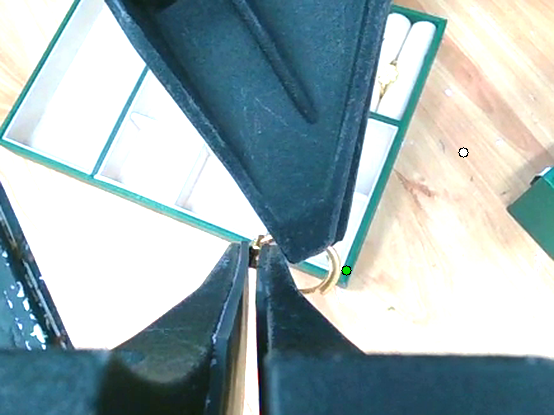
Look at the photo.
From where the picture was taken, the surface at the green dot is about 266 millimetres away.
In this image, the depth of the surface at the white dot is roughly 297 millimetres.
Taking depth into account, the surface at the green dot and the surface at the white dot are 96 millimetres apart.
